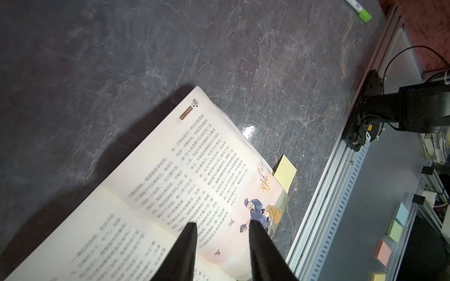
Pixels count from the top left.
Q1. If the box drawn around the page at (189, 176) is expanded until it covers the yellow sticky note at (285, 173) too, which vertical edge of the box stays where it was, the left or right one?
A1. left

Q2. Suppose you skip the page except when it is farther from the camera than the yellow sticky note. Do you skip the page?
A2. yes

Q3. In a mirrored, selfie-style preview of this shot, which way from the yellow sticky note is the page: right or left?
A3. right

